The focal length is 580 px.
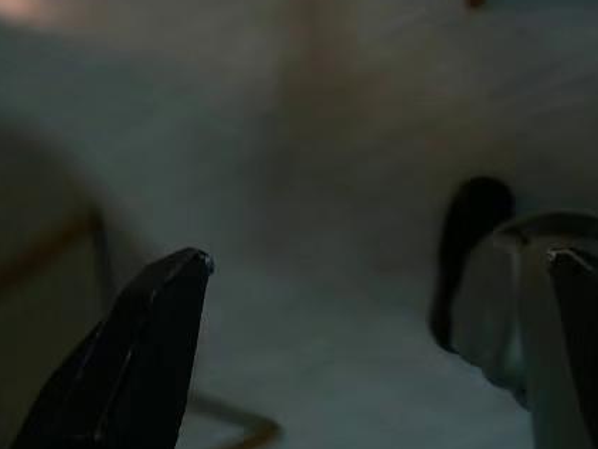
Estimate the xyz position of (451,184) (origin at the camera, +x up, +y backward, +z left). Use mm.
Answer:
(42, -596, -160)

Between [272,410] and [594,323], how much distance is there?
0.685 m

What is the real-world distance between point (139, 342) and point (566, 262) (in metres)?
0.074

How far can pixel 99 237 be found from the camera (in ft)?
2.656

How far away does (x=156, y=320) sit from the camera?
0.270ft

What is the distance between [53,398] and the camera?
7.4 centimetres

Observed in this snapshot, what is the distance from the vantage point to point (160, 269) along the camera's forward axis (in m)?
0.095

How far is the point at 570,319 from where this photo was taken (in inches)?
3.94

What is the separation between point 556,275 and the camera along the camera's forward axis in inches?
4.17

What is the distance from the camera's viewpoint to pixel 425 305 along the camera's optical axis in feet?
2.106

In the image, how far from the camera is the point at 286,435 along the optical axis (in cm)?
75.2

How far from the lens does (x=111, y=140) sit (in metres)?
0.810

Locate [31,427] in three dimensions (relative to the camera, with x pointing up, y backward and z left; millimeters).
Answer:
(-24, -71, 32)

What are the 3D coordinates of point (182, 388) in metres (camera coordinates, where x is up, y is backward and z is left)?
(-0.026, -0.092, 0.018)
